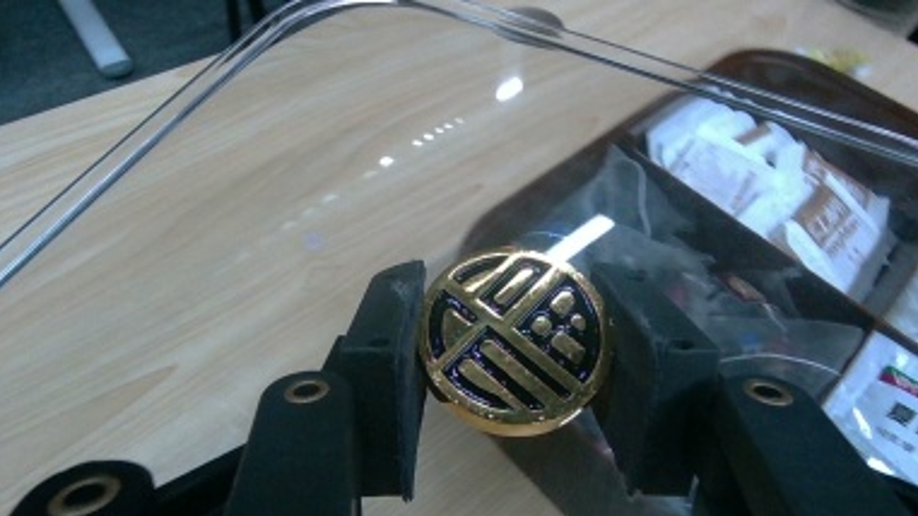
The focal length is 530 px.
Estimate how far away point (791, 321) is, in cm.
19.1
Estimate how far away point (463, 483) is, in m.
0.204
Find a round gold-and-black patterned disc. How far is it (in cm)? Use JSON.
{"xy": [512, 331], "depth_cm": 9.1}
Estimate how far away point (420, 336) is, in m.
0.091
